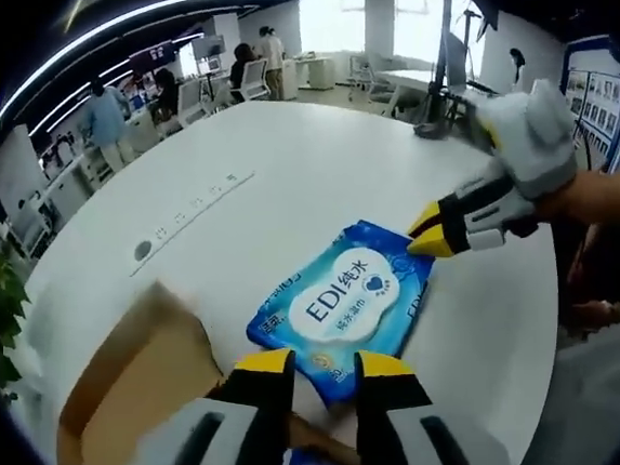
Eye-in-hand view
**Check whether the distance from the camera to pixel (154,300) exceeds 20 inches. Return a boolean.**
False

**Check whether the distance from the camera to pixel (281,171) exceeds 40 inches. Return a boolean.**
False

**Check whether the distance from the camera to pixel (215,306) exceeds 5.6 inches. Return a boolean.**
True

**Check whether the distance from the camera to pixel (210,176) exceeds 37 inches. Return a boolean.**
False

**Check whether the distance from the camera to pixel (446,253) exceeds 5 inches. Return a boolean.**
True

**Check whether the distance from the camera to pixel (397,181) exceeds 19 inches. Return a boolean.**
False

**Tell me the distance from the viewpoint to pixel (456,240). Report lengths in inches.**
6.5 inches

